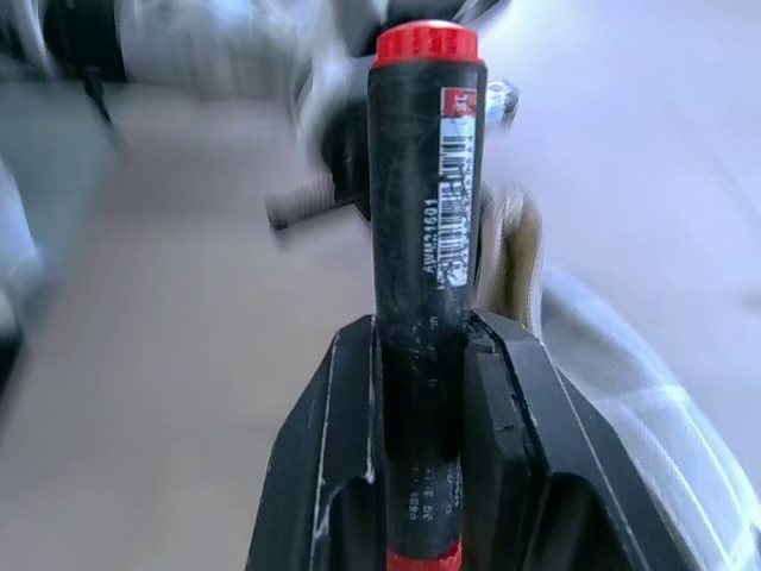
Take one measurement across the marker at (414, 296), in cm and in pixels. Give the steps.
Real size ~ 1.7 cm
Edges: (376, 296), (471, 296)
Size in the image = 471 - 376 = 95 px
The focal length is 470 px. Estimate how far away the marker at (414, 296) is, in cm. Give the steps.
Distance from the camera = focal length * real size / size in the image = 470 * 1.7 / 95 = 8.4 cm
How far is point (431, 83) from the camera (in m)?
0.071
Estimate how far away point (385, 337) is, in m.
0.085
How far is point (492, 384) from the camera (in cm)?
7.0
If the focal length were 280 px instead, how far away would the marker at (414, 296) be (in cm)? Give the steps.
Distance from the camera = focal length * real size / size in the image = 280 * 1.7 / 95 = 5.0 cm
